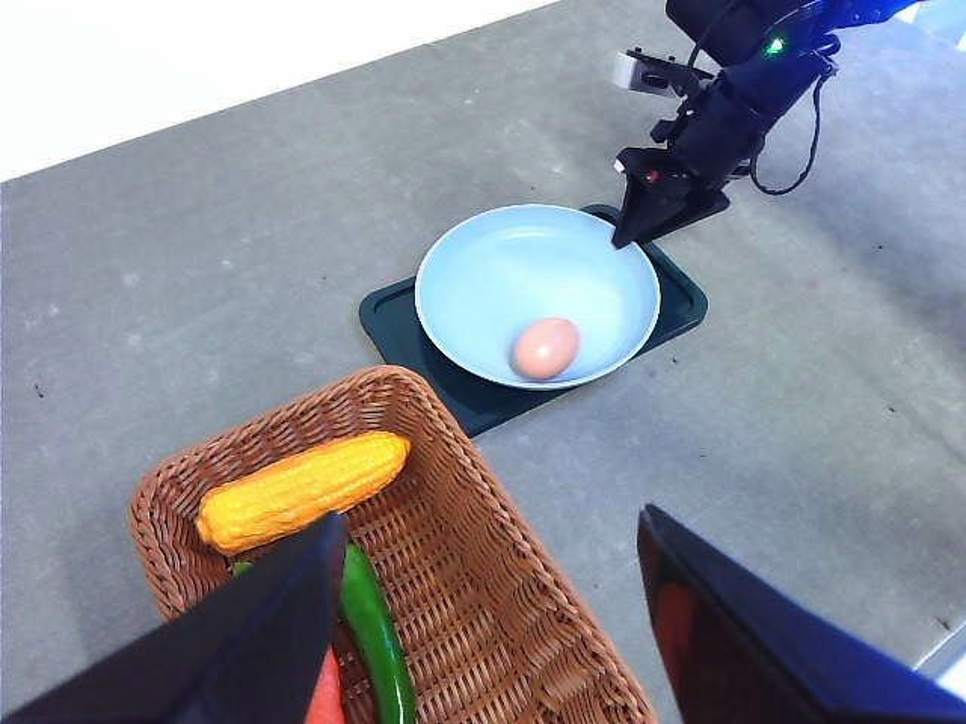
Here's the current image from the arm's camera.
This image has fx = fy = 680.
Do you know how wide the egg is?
~60 millimeters
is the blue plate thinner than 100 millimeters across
No
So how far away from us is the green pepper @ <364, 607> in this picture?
~394 millimeters
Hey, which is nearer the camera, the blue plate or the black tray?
The black tray
